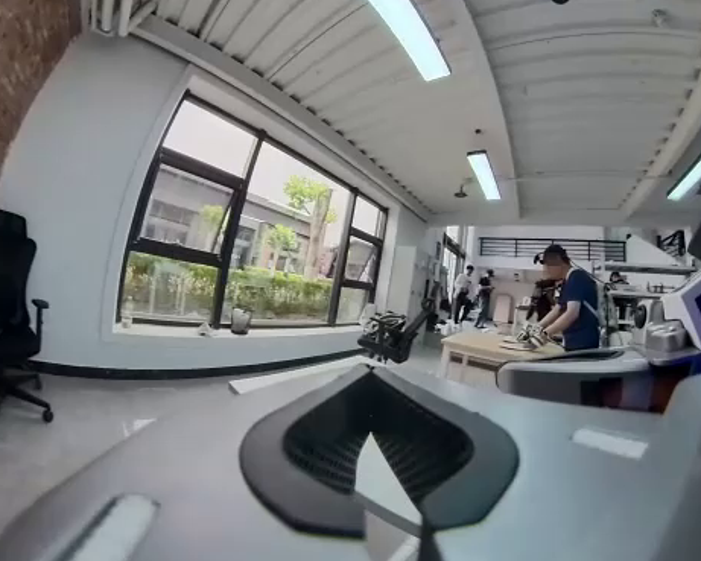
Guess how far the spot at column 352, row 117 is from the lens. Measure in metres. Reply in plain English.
Looking through the camera, the spot at column 352, row 117 is about 2.12 metres away.
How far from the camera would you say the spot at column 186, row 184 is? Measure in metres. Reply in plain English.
The distance between the lens and the spot at column 186, row 184 is 1.74 metres.
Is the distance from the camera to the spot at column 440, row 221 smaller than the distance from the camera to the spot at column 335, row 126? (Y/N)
N
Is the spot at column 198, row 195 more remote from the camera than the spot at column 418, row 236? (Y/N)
N
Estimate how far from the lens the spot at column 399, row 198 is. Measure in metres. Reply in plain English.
From the lens, the spot at column 399, row 198 is about 3.66 metres away.
